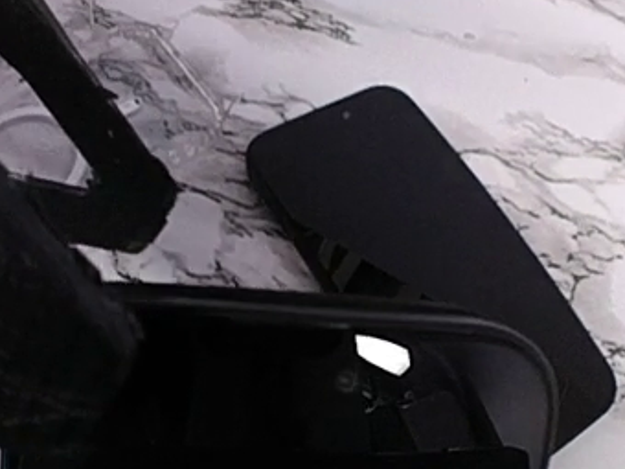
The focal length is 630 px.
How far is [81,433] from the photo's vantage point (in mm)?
54

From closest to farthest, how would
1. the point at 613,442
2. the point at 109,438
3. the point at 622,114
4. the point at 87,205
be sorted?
the point at 109,438, the point at 87,205, the point at 613,442, the point at 622,114

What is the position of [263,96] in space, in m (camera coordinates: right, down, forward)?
(-0.019, -0.055, 0.251)

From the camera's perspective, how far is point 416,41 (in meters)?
0.276

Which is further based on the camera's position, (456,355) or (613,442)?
(613,442)

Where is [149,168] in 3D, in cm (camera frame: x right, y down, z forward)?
(-3.0, -1.2, 11.4)

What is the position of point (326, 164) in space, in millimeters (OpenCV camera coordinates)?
(5, -25, 225)

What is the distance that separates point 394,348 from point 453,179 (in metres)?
0.159

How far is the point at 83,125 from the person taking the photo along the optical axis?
0.358 feet

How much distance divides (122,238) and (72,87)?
0.098 feet

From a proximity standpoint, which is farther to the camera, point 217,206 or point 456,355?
point 217,206

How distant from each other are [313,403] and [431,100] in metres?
0.205

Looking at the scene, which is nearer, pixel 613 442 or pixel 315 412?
pixel 315 412

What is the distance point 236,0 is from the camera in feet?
0.919

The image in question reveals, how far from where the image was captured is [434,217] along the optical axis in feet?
0.715

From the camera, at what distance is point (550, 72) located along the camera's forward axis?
277 mm

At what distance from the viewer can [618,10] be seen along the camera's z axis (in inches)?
12.28

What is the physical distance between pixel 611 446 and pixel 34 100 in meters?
0.256

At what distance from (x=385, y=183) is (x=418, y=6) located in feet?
0.379

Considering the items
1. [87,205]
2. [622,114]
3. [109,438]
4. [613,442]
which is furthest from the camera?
[622,114]

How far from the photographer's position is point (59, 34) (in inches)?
4.13

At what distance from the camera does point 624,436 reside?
0.637ft
